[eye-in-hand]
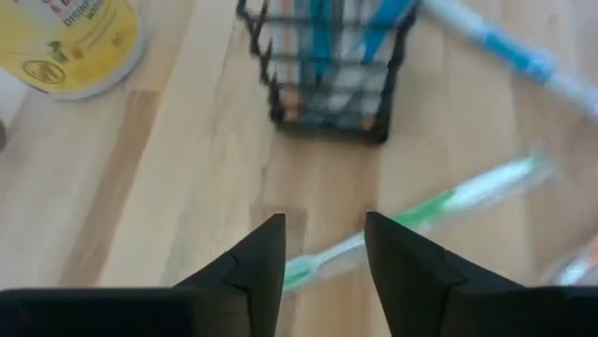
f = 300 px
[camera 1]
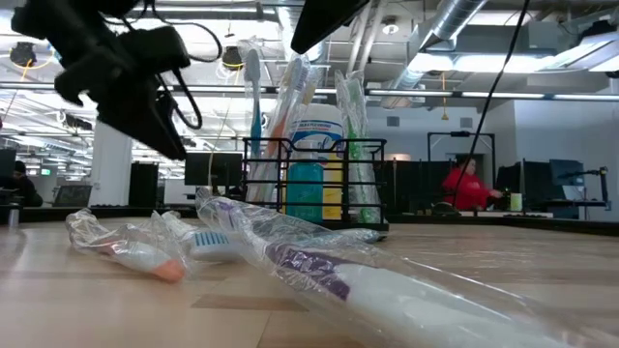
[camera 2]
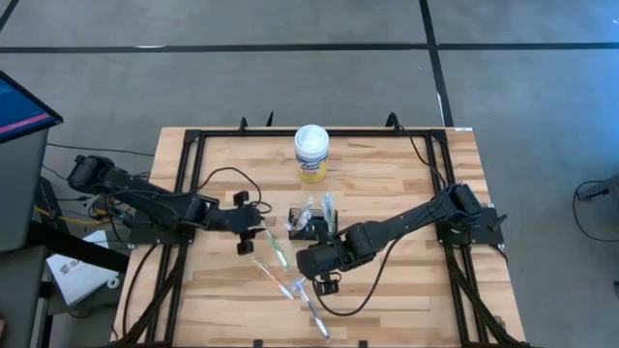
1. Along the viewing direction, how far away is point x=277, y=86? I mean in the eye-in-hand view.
Approx. 175 millimetres.
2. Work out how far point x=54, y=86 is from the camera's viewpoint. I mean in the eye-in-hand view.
Approx. 232 millimetres.
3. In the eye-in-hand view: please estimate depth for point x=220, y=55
Approx. 254 millimetres.
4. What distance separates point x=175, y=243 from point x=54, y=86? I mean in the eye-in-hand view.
Approx. 160 millimetres.
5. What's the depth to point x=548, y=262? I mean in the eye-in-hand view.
Approx. 169 millimetres.
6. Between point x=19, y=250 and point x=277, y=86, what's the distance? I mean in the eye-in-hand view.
Approx. 218 millimetres.
